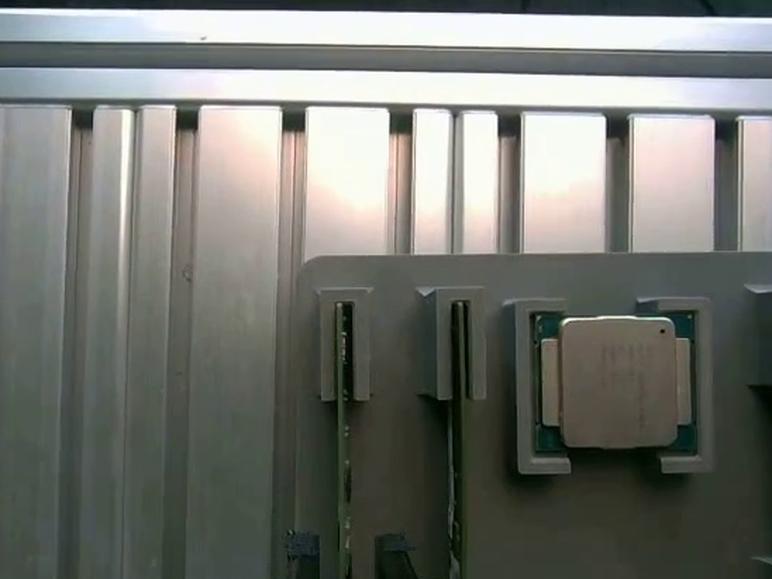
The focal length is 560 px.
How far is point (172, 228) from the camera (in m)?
0.206
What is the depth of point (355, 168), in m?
0.204
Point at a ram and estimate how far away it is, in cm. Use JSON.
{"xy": [345, 424], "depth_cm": 18.1}
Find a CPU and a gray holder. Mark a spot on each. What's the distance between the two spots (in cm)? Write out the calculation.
CPU: pixel (616, 382), depth ≈ 17.9 cm
Gray holder: pixel (399, 467), depth ≈ 19.3 cm
Gap across the image ≈ 7.5 cm
Depth gap = 19.3 - 17.9 = 1.4 cm
Total distance = √(gap across the image² + depth gap²) = √(7.5² + 1.4²) = 7.6 cm
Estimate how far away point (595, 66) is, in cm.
20.5
